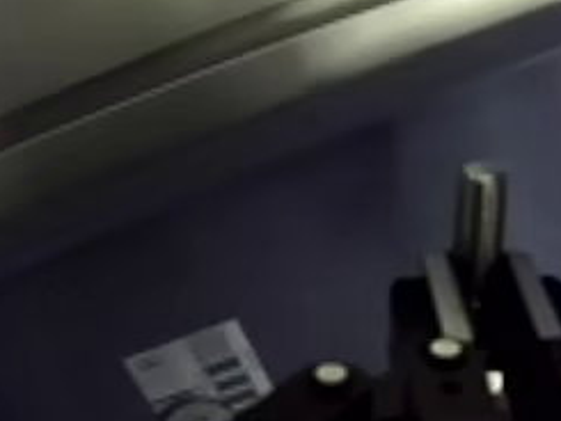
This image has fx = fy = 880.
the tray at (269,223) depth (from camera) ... 9.0 inches
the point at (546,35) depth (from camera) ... 7.6 inches
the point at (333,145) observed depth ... 8.7 inches
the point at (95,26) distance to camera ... 8.3 inches
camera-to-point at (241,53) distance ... 8.6 inches
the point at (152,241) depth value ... 9.1 inches
